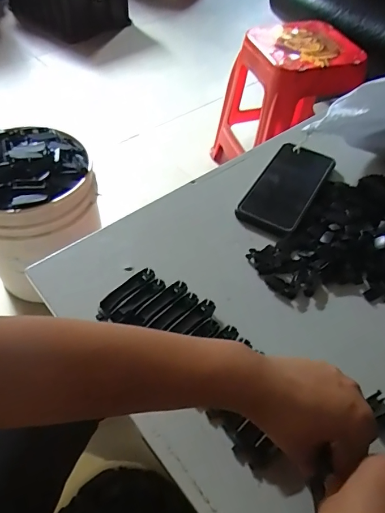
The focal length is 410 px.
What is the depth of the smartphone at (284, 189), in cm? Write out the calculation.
Edge pixels: (310, 150), (260, 229)
Actual size across the line of sight ≈ 12.3 cm
Apparent size = √((310 − 260)² + (229 − 150)²) = 93 px
Distance = focal length × actual size / apparent size = 410 × 12.3 / 93 = 54.2 cm
